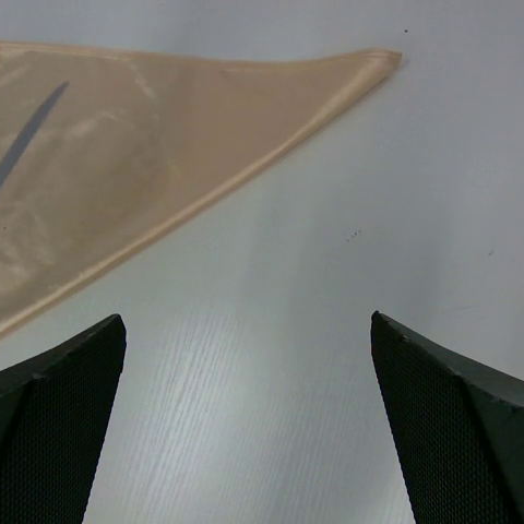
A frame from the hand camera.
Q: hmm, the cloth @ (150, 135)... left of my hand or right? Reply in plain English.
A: Aligning the TCP with the cloth @ (150, 135) requires a shift to the left.
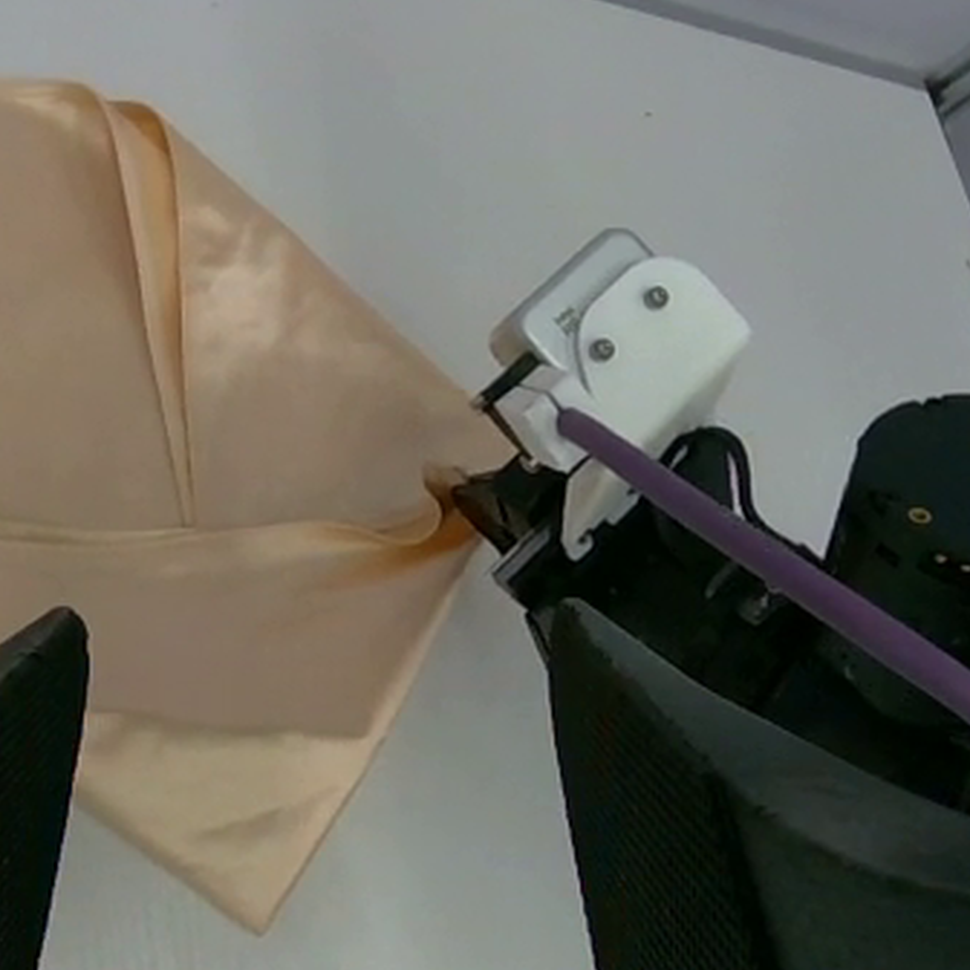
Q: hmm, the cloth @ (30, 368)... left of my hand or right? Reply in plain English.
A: Aligning the TCP with the cloth @ (30, 368) requires a shift to the left.
